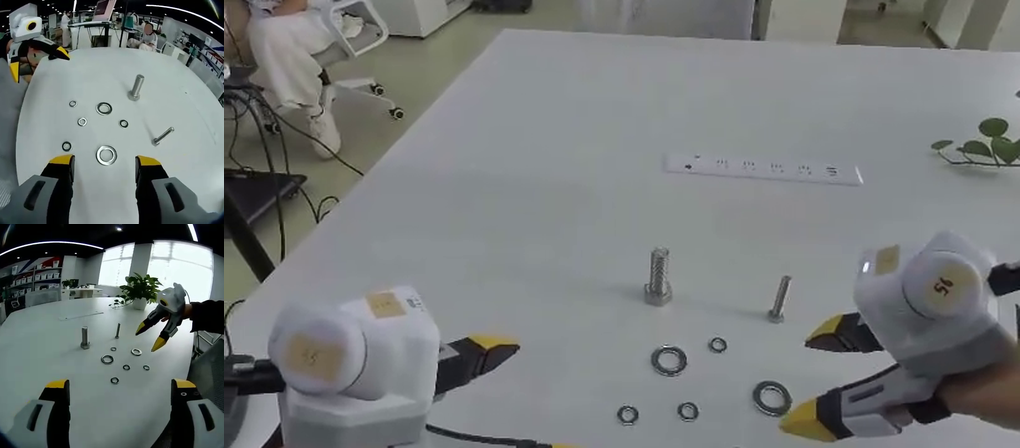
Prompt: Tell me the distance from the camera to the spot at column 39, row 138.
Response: Its depth is about 150 millimetres.

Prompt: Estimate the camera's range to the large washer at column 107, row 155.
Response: Roughly 156 millimetres from the viewpoint.

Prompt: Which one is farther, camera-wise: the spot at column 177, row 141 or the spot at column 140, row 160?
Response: The spot at column 177, row 141 is more distant.

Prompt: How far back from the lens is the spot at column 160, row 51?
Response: 1633 millimetres, roughly.

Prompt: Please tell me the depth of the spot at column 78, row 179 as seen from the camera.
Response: Close to 123 millimetres.

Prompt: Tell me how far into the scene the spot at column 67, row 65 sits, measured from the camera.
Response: The depth is 328 millimetres.

